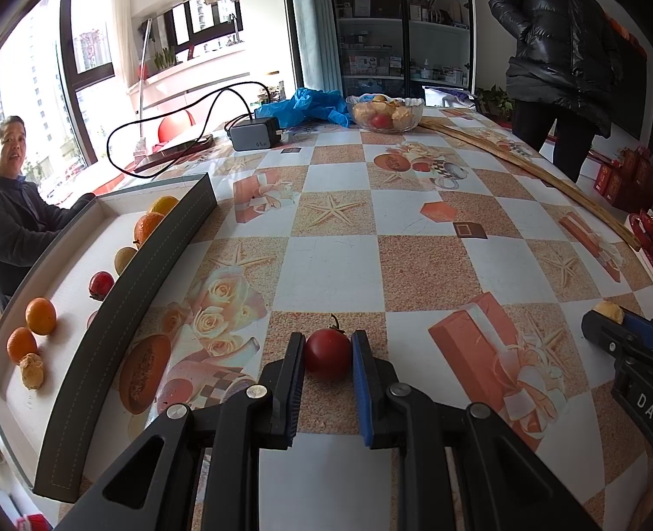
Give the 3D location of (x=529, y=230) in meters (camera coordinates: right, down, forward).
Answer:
(0.174, -0.032, 0.178)

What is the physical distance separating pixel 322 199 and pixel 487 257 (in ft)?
0.463

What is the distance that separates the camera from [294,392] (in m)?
0.077

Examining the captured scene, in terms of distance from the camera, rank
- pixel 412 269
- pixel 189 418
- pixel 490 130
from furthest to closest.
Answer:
pixel 490 130 → pixel 412 269 → pixel 189 418

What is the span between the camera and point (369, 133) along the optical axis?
14.08 inches

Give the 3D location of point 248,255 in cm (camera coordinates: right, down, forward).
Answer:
(-5.4, -0.7, 17.9)

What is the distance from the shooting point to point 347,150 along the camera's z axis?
0.307m

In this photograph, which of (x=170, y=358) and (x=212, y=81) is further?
(x=212, y=81)

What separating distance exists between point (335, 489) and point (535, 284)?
16.9 centimetres

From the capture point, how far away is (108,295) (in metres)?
0.116

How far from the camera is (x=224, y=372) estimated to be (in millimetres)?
118

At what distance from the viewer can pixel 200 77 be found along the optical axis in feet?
4.258

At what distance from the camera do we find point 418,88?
1.408 metres

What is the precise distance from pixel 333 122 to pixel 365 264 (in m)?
0.343

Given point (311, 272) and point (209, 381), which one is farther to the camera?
point (311, 272)

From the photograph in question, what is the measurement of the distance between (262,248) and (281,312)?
0.191 ft

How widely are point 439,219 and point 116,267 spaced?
253mm

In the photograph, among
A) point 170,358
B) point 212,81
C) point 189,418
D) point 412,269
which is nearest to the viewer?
point 189,418

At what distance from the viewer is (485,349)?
11.4cm

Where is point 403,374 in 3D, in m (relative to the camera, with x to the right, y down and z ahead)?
(0.036, 0.050, 0.112)

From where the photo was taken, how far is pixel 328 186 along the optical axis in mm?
241

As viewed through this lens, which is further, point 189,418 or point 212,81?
point 212,81

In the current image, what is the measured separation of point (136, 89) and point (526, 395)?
2395 millimetres
